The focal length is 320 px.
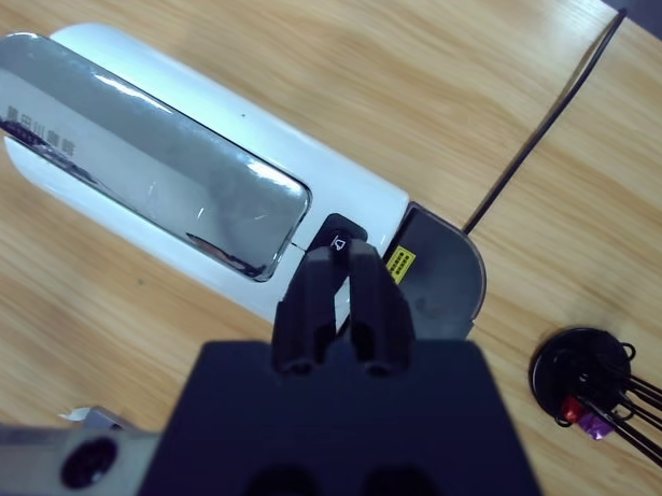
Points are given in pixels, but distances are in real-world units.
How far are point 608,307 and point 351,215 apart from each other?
1.209 ft

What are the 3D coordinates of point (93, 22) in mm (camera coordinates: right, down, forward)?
(-274, -260, 376)

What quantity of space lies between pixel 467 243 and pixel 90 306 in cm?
42.7

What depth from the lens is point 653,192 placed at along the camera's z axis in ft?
1.095

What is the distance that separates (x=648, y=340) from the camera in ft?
1.113

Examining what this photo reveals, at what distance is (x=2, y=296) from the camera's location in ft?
1.301

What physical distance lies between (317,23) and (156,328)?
0.392 m

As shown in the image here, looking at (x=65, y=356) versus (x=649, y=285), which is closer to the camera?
(x=649, y=285)

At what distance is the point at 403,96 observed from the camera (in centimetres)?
35.4

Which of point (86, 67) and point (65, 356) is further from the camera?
point (65, 356)

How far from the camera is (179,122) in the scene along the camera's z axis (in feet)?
0.490

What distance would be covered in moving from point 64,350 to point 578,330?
0.606 meters

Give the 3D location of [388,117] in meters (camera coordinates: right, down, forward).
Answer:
(0.062, -0.142, 0.356)

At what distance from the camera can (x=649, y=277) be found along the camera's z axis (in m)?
0.337

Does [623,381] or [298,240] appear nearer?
[298,240]

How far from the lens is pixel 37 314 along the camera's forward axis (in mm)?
393

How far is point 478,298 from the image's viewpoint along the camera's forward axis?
189mm
